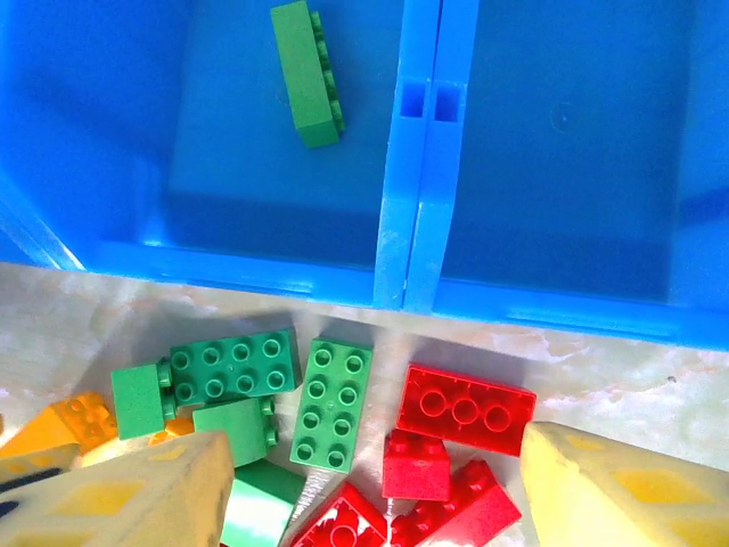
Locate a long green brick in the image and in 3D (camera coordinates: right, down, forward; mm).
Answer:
[305, 74], at (-31, -99, 218)

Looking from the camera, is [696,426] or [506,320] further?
[696,426]

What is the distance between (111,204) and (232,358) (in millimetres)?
96

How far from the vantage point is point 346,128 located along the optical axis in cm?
24.7

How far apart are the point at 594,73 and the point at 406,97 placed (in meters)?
0.16

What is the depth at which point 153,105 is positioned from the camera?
0.23m

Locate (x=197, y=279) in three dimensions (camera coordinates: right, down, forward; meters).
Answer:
(-0.077, 0.002, 0.201)

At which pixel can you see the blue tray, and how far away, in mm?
(404, 228), 145 mm

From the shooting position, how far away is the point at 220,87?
25.3cm

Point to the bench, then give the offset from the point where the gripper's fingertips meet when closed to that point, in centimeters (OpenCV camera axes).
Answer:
(638, 365), offset (14.3, 1.2, 14.2)

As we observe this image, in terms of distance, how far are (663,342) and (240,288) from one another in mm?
187

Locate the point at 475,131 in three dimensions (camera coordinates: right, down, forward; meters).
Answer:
(0.059, -0.078, 0.242)

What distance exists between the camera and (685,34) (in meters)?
0.24

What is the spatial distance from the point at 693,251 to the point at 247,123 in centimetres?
24.5

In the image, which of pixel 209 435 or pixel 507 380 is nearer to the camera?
pixel 209 435

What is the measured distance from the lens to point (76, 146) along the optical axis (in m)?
0.19

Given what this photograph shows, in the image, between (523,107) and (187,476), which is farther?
(523,107)

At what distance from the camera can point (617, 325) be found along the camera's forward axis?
0.603 ft

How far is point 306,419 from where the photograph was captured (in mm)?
224

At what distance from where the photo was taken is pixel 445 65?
0.14m
